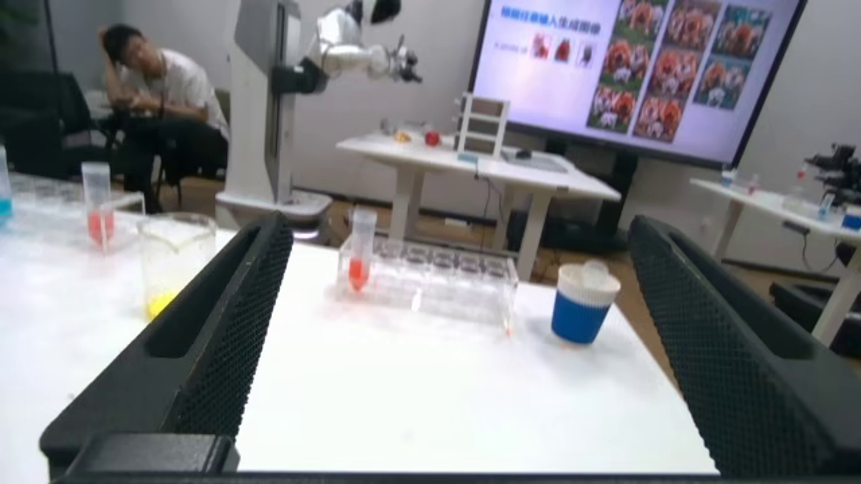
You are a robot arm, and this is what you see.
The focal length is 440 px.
### What length does the blue-and-white paper cup @ x=587, y=289 have?
11.6 centimeters

### The blue-and-white paper cup @ x=587, y=289 — how wide is it in reality?
6.6 centimeters

### Checking: how far is the blue-and-white paper cup @ x=587, y=289 from my camera right now?
54.6 centimeters

